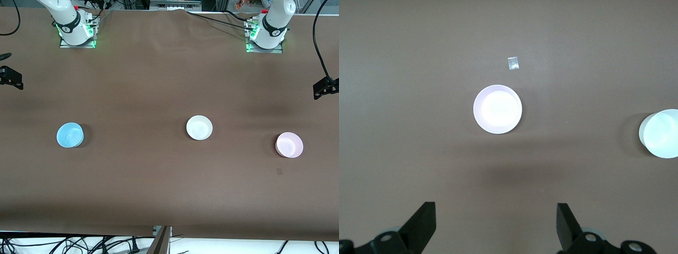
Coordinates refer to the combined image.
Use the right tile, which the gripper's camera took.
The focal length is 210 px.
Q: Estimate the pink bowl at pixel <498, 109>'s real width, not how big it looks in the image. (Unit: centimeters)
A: 12.4cm
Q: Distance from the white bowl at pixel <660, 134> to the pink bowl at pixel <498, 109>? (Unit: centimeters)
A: 42.4cm
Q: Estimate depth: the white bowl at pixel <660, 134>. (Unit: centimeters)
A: 52.6cm
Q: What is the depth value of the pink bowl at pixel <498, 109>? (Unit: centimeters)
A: 53.9cm
